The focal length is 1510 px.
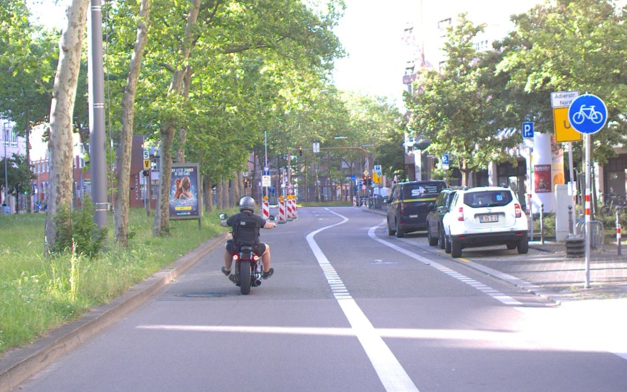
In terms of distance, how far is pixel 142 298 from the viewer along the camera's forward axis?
72.2 ft

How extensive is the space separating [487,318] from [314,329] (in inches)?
108

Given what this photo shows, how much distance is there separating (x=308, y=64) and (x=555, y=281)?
108 ft

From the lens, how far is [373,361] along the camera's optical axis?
14.3 meters

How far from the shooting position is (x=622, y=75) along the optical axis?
35683 millimetres

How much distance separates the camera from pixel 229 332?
17787 millimetres

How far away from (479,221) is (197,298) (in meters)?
12.1

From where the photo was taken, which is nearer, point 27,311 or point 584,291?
point 27,311

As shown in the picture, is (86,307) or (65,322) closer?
(65,322)

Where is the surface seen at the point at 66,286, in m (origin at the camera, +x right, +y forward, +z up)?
(-3.07, 18.67, -1.12)

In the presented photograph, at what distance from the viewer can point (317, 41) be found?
56143 millimetres

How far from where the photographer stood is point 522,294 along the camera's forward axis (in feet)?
79.0

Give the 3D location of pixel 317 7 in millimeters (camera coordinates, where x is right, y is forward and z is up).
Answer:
(168, 55797, 6929)

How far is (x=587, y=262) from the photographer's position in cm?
3186

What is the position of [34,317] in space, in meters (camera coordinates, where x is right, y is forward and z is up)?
(-2.78, 14.97, -1.20)

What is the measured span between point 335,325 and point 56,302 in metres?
3.75

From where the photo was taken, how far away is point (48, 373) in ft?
44.1

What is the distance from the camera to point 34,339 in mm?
14101

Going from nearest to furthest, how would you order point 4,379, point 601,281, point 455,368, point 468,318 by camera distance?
point 4,379 → point 455,368 → point 468,318 → point 601,281

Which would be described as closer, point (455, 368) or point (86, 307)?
point (455, 368)

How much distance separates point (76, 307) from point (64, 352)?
9.79 ft

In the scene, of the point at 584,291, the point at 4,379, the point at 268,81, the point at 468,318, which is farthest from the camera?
the point at 268,81

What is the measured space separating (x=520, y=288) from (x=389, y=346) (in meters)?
9.80
